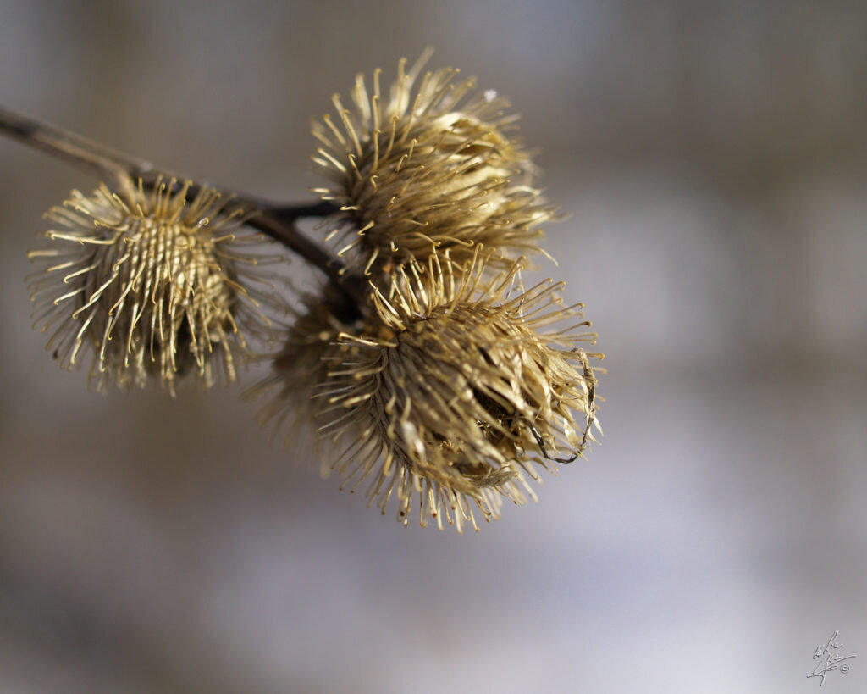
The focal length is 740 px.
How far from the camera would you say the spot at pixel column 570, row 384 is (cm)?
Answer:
6.8 centimetres
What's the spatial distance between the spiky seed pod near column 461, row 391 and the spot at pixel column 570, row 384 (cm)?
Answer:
1.1 centimetres
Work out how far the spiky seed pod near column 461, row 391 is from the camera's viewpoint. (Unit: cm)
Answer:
6.3 centimetres
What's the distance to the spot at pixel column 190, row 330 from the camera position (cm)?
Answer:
7.3 centimetres
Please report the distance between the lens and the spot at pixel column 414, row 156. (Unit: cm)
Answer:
7.4 centimetres
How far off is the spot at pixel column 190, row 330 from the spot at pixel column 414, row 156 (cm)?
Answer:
2.8 centimetres
